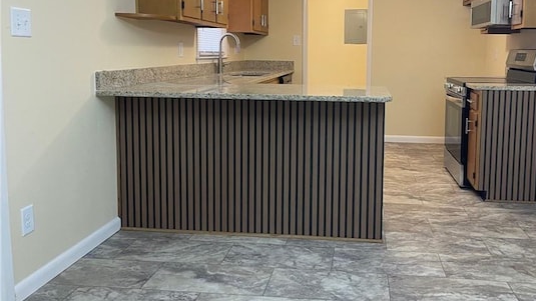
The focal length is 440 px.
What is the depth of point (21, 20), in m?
1.874
